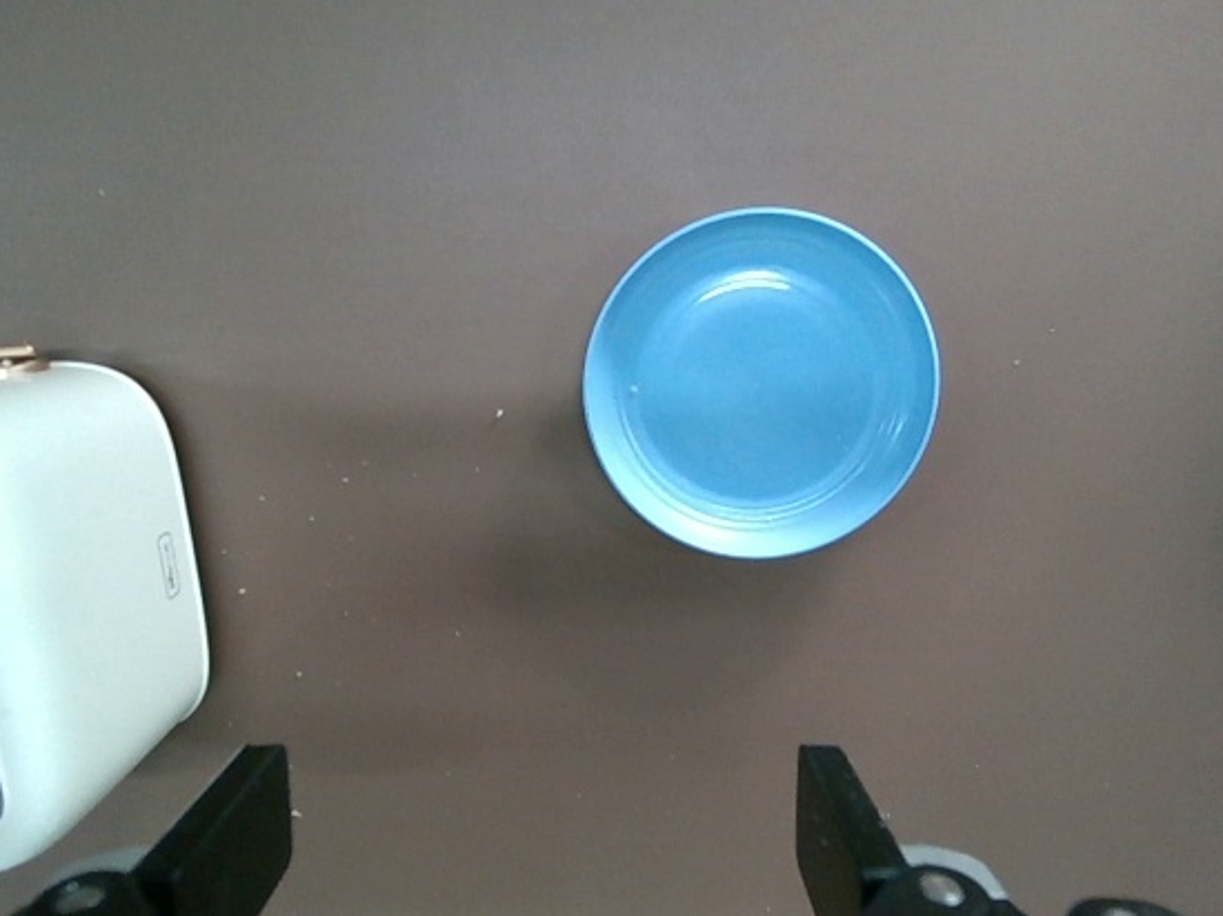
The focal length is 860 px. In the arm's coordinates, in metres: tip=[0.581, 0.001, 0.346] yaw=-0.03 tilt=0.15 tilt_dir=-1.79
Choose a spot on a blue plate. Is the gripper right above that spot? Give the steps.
Blue plate: pixel (763, 381)
Going straight down, the gripper lands at: (598, 411)
Error right in the picture ≈ 0.096 m
Error up in the picture ≈ 0.013 m
Picture right, in the arm's axes = (cos(yaw), sin(yaw)) = (cos(-0.03), sin(-0.03)) = (1.000, -0.030)
Picture up, in the arm's axes = (-sin(yaw), cos(yaw)) = (0.030, 1.000)
Move = error right × picture right + error up × picture up = 0.096 × (1.000, -0.030) + 0.013 × (0.030, 1.000) = (0.096, 0.010) m
New position = tip + move = (0.581, 0.001) + (0.096, 0.010) = (0.677, 0.011) m
Distance to move = √(0.096² + 0.010²) = 0.097 m
Lined up (within 0.02 m)? 0.097 ≥ 0.02, so no
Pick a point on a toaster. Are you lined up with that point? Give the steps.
Toaster: pixel (41, 583)
Going straight down, the gripper lands at: (598, 411)
Error right in the picture ≈ -0.248 m
Error up in the picture ≈ -0.049 m
Picture right, in the arm's axes = (cos(yaw), sin(yaw)) = (cos(-0.03), sin(-0.03)) = (1.000, -0.030)
Picture up, in the arm's axes = (-sin(yaw), cos(yaw)) = (0.030, 1.000)
Move = error right × picture right + error up × picture up = -0.248 × (1.000, -0.030) + (-0.049) × (0.030, 1.000) = (-0.249, -0.042) m
New position = tip + move = (0.581, 0.001) + (-0.249, -0.042) = (0.332, -0.041) m
Distance to move = √((-0.249)² + (-0.042)²) = 0.253 m
Lined up (within 0.02 m)? 0.253 ≥ 0.02, so no
